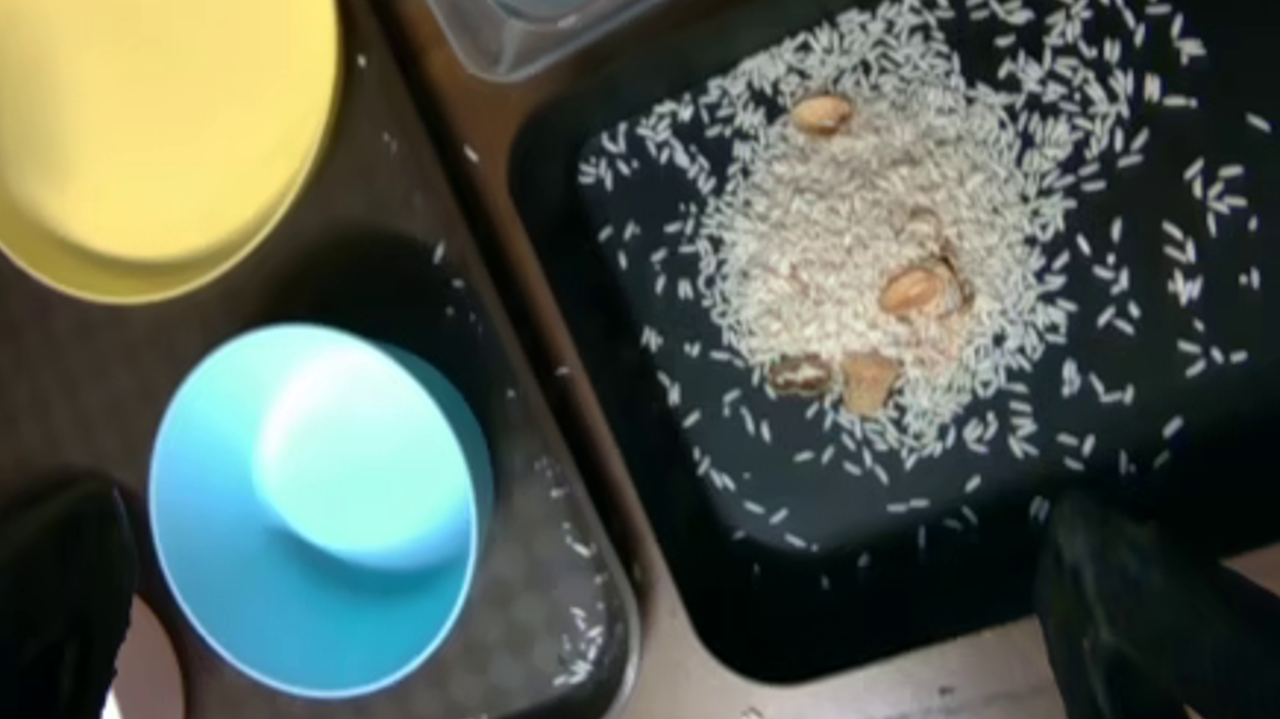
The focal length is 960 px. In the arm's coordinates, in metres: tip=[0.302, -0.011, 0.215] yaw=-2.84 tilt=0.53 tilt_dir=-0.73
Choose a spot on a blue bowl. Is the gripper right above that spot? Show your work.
Blue bowl: at (324, 488)
Where the gripper would land: (775, 345)
Offset right in the picture ≈ -0.164 m
Offset up in the picture ≈ -0.058 m
Picture right, in the arm's axes = (cos(yaw), sin(yaw)) = (cos(-2.84), sin(-2.84)) = (-0.955, -0.297)
Picture up, in the arm's axes = (-sin(yaw), cos(yaw)) = (0.297, -0.955)
Move = offset right · picture right + offset up · picture up = -0.164 · (-0.955, -0.297) + (-0.058) · (0.297, -0.955) = (0.139, 0.104) m
Target = tip + move = (0.302, -0.011) + (0.139, 0.104) = (0.441, 0.093) m
Length of the move = √(0.139² + 0.104²) = 0.174 m
Lined up (within 0.02 m)? 0.174 ≥ 0.02, so no
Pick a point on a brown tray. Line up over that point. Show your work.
Brown tray: at (57, 371)
Where the gripper would land: (775, 345)
Offset right in the picture ≈ -0.290 m
Offset up in the picture ≈ -0.021 m
Picture right, in the arm's axes = (cos(yaw), sin(yaw)) = (cos(-2.84), sin(-2.84)) = (-0.955, -0.297)
Picture up, in the arm's axes = (-sin(yaw), cos(yaw)) = (0.297, -0.955)
Move = offset right · picture right + offset up · picture up = -0.290 · (-0.955, -0.297) + (-0.021) · (0.297, -0.955) = (0.271, 0.106) m
Target = tip + move = (0.302, -0.011) + (0.271, 0.106) = (0.573, 0.095) m
Length of the move = √(0.271² + 0.106²) = 0.291 m
Already lined up (within 0.02 m)? 0.291 ≥ 0.02, so no
